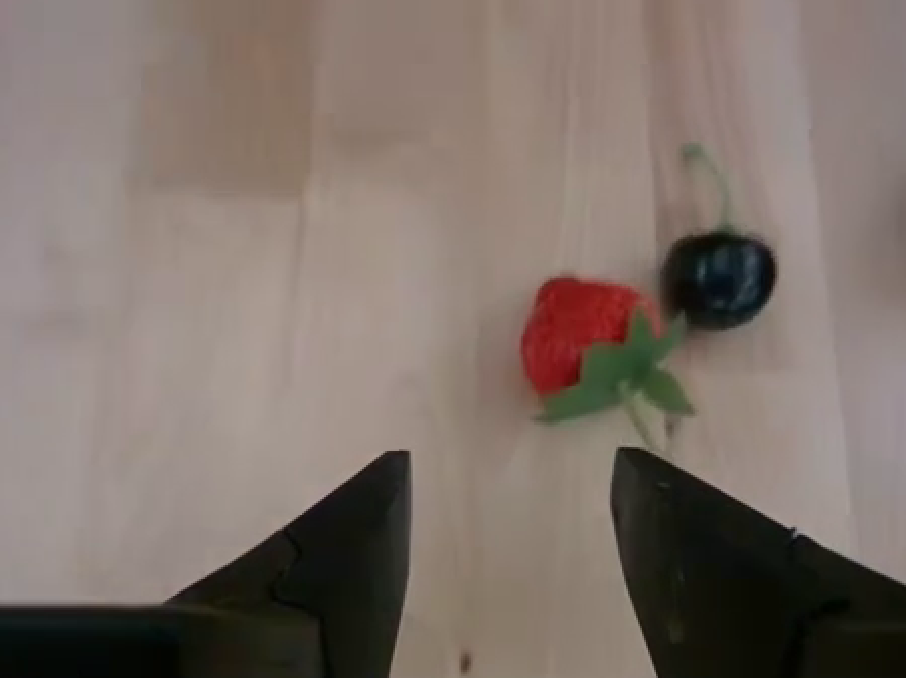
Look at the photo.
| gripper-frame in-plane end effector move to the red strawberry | 0.9 in to the right, 0.8 in up |
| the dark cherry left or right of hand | right |
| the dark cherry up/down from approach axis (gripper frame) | 1.0 in up |
